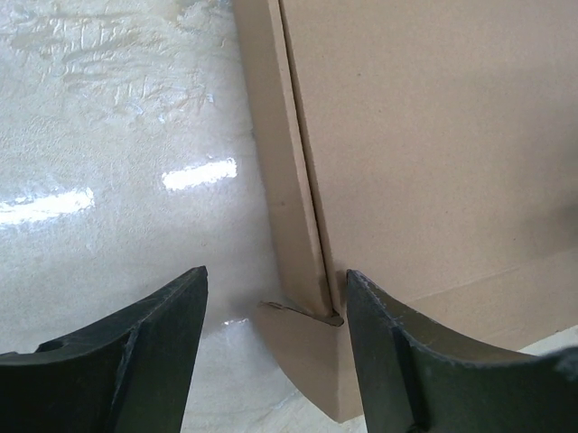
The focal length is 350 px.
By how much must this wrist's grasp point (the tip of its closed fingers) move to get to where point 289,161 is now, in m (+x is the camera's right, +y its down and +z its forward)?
(0.006, -0.052, 0.020)

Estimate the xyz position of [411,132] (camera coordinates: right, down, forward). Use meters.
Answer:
(0.059, -0.044, 0.177)

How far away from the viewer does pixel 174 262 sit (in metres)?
0.19

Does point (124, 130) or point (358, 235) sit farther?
point (124, 130)

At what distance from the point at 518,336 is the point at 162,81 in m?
0.25

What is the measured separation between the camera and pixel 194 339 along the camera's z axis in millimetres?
129

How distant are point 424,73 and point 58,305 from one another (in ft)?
0.72

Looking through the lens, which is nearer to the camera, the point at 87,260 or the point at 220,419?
the point at 87,260

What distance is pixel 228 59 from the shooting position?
20.5cm

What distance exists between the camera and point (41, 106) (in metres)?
0.17

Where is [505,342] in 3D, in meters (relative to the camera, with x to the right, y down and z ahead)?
(0.122, 0.071, 0.201)

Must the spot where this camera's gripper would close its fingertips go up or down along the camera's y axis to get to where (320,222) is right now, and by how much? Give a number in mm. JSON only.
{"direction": "up", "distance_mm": 23}

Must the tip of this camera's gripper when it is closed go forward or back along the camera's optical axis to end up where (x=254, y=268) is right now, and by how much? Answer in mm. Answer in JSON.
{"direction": "forward", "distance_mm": 60}

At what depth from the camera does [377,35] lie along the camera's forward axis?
17.2cm

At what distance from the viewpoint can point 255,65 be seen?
0.19 meters

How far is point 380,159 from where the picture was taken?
6.69 inches

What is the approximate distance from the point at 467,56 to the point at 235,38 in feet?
0.43

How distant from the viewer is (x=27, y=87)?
0.562 feet

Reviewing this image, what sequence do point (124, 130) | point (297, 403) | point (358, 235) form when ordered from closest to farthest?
point (358, 235) → point (124, 130) → point (297, 403)

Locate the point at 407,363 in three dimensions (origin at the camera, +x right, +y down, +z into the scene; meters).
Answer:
(0.023, 0.030, 0.073)

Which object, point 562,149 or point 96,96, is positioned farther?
point 562,149

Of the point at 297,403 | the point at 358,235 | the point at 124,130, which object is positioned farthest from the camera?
the point at 297,403

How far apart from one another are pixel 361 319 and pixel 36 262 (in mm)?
160

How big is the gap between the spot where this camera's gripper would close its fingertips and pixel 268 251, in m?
0.06

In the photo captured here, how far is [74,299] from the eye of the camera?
17.7 cm

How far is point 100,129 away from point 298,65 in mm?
108

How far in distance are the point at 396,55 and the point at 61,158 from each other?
176mm
